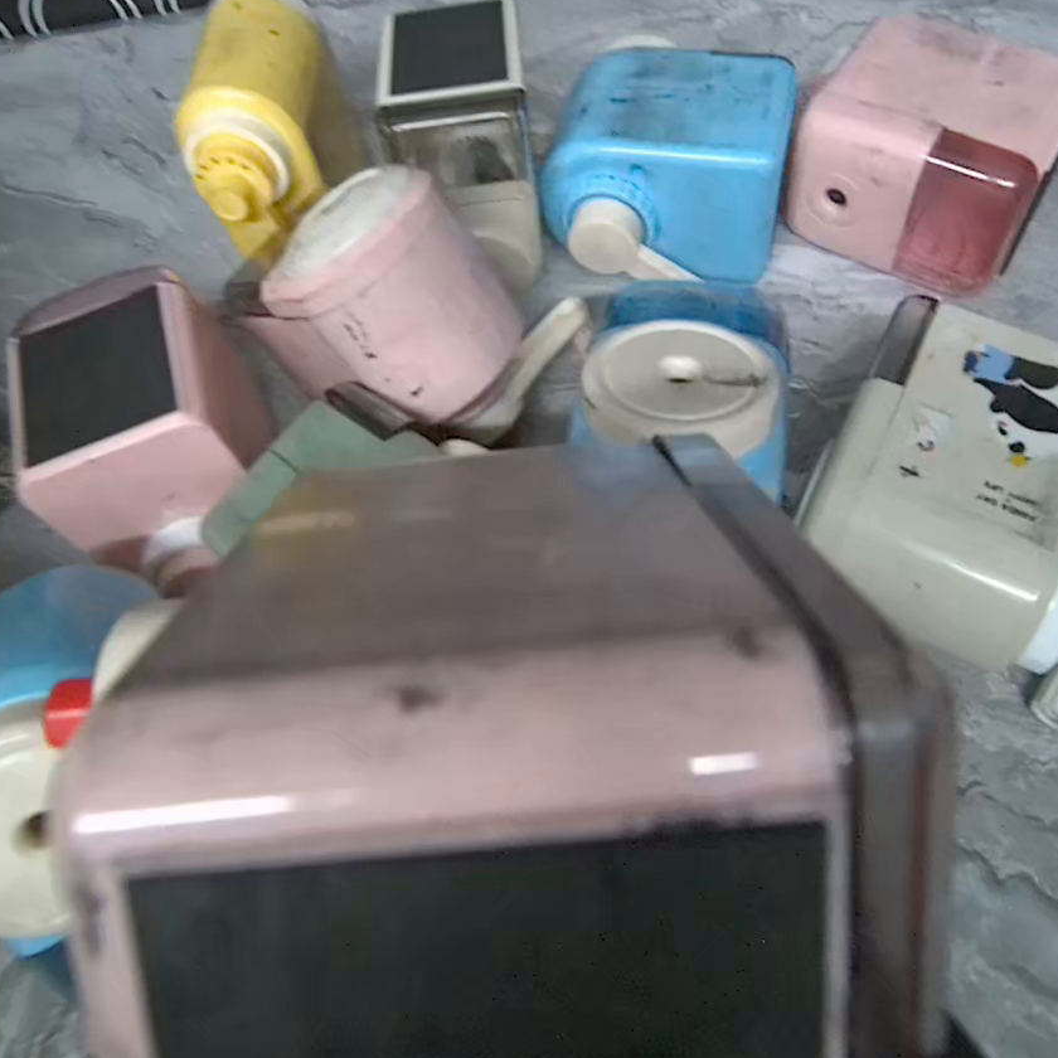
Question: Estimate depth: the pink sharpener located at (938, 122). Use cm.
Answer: 27.7 cm

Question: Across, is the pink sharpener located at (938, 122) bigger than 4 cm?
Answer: Yes

